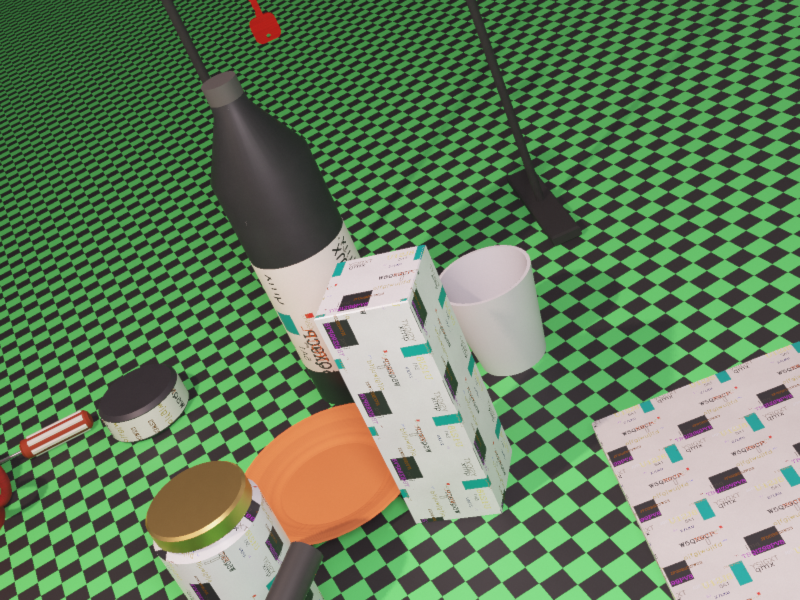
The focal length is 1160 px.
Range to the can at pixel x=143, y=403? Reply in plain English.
Along the camera's viewing axis, the can at pixel x=143, y=403 is 111.1 centimetres out.
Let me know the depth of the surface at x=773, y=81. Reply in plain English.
From the viewpoint of this photo, the surface at x=773, y=81 is 124.6 centimetres away.
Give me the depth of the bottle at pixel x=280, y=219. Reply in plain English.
In camera coordinates, the bottle at pixel x=280, y=219 has a depth of 94.3 centimetres.
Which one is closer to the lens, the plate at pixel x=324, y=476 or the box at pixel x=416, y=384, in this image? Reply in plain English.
Between the plate at pixel x=324, y=476 and the box at pixel x=416, y=384, the one more in the foreground is the box.
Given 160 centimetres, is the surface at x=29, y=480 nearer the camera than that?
Yes
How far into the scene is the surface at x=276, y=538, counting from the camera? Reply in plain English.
From the lens, the surface at x=276, y=538 is about 79.1 centimetres away.
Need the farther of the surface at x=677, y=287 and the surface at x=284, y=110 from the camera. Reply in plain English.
Looking at the surface at x=677, y=287 and the surface at x=284, y=110, the one further back is the surface at x=284, y=110.
